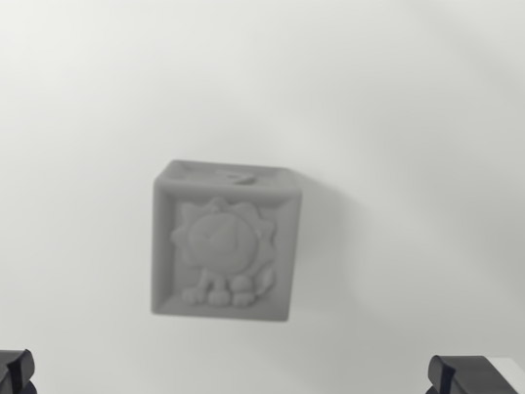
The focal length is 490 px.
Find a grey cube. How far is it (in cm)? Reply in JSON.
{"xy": [226, 219], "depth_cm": 18.4}
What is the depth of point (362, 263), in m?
0.24
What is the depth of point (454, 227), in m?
0.24
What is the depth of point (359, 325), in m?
0.25
